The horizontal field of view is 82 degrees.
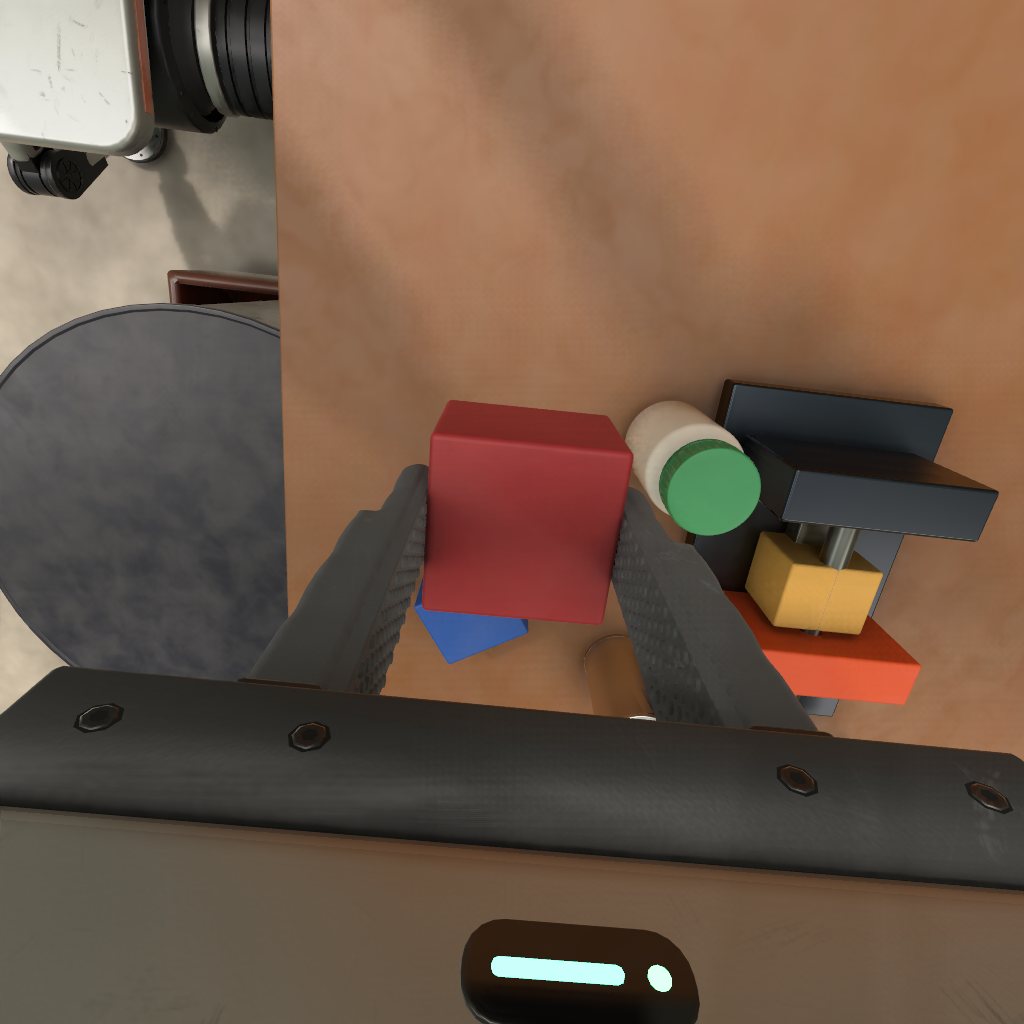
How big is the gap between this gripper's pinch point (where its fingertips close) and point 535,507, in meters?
0.030

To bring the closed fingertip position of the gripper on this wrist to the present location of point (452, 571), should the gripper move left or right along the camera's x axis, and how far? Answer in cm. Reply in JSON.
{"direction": "left", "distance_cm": 2.2}

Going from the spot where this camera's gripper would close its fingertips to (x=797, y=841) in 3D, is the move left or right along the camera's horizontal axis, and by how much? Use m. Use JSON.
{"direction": "right", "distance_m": 0.027}

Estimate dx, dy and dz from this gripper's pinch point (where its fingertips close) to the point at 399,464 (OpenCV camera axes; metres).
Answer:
(-0.079, -0.030, 0.188)

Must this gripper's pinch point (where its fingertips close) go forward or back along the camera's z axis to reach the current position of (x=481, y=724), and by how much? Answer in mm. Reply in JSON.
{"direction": "back", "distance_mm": 134}

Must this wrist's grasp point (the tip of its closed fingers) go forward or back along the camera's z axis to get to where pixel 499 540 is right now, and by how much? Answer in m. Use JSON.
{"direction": "back", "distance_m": 0.026}

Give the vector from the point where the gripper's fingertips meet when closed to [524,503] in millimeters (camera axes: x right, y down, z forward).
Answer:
(1, -1, -31)

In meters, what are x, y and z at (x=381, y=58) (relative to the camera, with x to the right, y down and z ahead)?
(-0.069, -0.240, 0.313)

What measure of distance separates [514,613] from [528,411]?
0.232 feet

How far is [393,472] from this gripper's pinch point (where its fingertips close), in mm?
209

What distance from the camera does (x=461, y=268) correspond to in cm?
35.1

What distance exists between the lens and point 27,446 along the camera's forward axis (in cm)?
63.1

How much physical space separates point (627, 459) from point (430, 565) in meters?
0.069

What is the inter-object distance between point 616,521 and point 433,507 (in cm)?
5.6

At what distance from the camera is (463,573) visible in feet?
0.612

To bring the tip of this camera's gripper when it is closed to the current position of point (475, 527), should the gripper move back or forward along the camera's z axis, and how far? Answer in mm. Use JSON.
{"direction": "back", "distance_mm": 28}

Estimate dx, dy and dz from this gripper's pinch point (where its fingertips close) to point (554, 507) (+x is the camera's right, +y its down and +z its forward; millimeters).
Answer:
(10, 0, -30)

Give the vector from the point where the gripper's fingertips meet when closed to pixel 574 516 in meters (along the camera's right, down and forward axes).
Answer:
(0.016, 0.003, -0.029)

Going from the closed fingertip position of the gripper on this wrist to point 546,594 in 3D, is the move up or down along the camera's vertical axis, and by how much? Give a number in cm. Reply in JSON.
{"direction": "down", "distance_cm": 2.8}

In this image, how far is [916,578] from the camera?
428 millimetres
